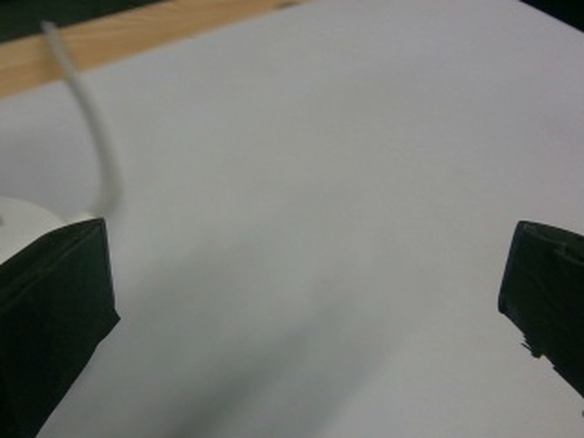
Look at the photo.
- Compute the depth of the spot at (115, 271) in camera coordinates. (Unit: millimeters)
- roughly 203mm
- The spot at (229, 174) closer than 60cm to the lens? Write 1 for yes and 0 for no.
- 1
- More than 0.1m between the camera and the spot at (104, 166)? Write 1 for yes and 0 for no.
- 1
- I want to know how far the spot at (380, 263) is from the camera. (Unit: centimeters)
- roughly 23.8cm
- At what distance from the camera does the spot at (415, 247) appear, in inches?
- roughly 9.9in
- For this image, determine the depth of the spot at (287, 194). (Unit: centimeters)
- roughly 25.7cm
